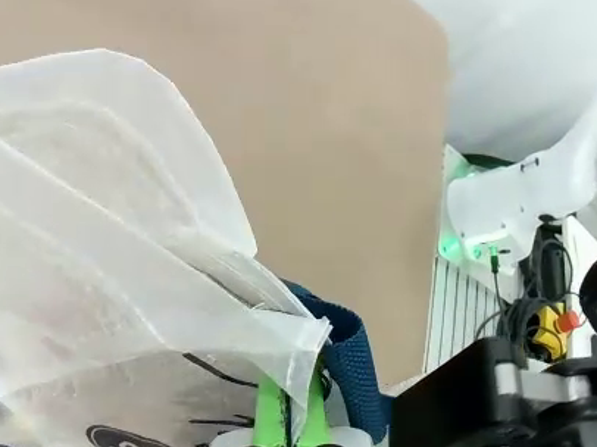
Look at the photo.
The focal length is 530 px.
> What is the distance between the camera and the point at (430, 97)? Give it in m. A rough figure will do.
0.73 m
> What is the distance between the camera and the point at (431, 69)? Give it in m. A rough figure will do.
0.76 m
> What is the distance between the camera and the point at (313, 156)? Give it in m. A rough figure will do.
0.54 m
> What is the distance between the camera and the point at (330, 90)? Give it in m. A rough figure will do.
0.59 m
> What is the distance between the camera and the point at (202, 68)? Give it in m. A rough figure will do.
0.48 m
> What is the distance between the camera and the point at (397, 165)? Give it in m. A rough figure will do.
0.63 m
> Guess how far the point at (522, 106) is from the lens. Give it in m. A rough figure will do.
1.72 m
